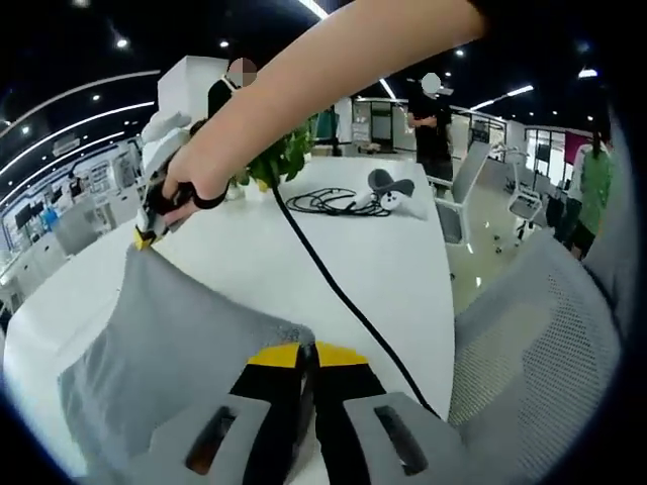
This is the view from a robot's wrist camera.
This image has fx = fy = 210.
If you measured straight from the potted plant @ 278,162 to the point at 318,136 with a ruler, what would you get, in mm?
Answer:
1402 millimetres.
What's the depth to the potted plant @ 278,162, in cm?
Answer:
56.8 centimetres.
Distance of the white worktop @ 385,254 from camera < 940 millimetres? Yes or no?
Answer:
Yes.
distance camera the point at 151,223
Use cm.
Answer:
20.4 centimetres.
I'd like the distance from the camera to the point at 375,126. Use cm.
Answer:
532.8 centimetres.
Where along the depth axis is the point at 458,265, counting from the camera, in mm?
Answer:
1683 millimetres.
